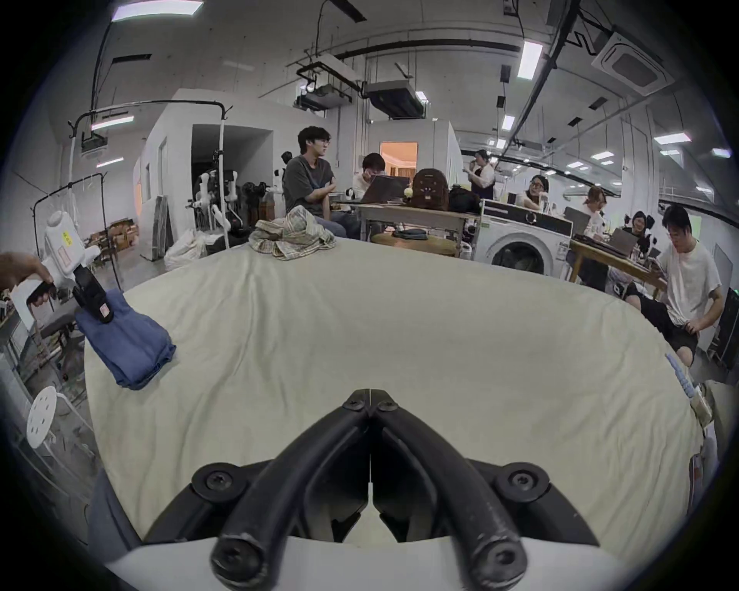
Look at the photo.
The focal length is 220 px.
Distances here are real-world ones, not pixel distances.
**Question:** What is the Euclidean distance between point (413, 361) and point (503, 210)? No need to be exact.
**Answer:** 1152 millimetres.

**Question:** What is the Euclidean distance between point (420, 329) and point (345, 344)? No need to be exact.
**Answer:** 142 millimetres.

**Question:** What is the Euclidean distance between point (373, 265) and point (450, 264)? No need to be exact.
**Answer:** 313 millimetres.

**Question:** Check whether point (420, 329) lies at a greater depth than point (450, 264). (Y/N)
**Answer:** N.

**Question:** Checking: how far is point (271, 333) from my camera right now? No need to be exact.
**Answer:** 358 millimetres.

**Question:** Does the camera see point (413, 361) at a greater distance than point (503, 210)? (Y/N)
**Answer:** N.

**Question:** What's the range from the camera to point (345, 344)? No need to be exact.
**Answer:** 349 millimetres.

